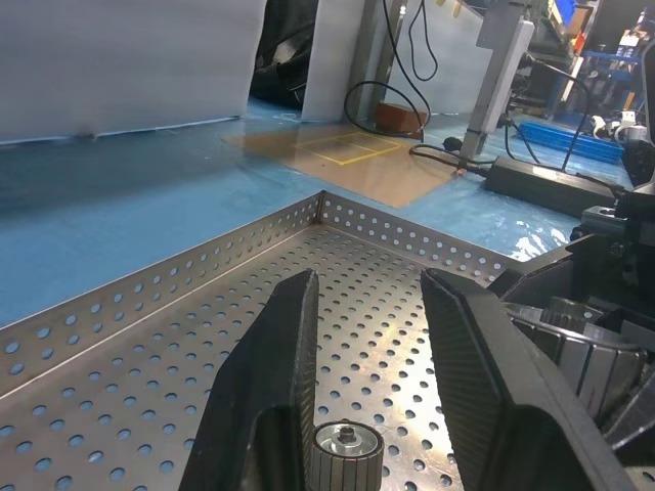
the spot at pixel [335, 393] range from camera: 24.4 cm
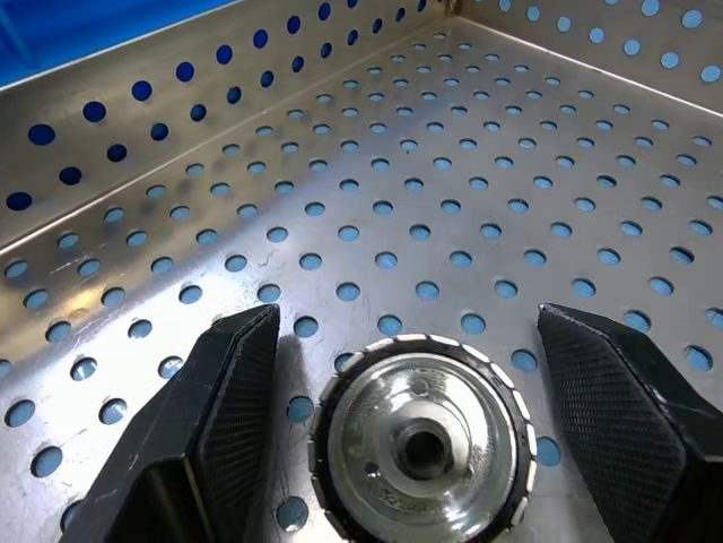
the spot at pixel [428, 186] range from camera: 14.0 cm
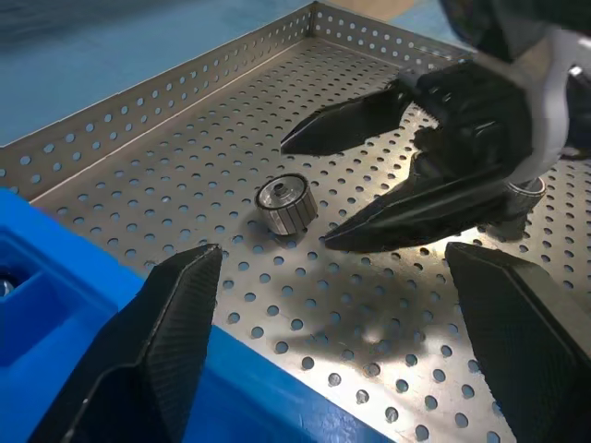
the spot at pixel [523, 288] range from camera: 7.2 cm
